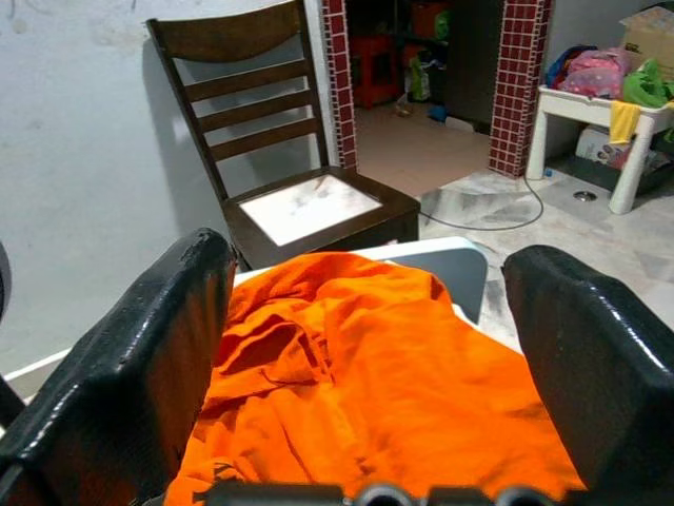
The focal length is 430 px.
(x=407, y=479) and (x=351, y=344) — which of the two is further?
(x=351, y=344)

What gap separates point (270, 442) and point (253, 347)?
3.22 inches

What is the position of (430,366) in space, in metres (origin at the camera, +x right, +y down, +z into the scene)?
(0.069, 0.085, 0.322)

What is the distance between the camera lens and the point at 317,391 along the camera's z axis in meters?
0.38

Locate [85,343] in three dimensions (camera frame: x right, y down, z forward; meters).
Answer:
(-0.037, 0.013, 0.061)

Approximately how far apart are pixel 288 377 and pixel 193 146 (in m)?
0.95

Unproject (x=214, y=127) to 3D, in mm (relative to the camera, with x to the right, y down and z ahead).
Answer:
(-326, -333, 1098)

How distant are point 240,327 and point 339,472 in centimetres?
15.8

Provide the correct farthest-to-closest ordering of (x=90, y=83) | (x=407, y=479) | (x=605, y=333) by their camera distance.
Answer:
(x=90, y=83), (x=407, y=479), (x=605, y=333)

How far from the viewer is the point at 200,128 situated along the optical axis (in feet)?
3.53

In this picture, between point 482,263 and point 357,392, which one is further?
point 482,263

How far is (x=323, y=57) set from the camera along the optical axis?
4.033 ft

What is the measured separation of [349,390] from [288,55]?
108.7 centimetres

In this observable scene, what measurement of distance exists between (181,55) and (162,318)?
1.14m

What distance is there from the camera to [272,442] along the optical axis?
353mm

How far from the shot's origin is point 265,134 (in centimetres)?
116.8

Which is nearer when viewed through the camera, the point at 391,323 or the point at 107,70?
the point at 391,323

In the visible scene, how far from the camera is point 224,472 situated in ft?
1.11

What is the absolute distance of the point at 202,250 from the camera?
87 millimetres

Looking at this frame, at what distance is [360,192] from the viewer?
3.573 ft

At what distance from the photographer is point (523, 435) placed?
0.928 ft

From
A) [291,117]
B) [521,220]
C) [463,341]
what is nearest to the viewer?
[463,341]

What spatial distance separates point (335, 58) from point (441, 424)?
46.42 inches
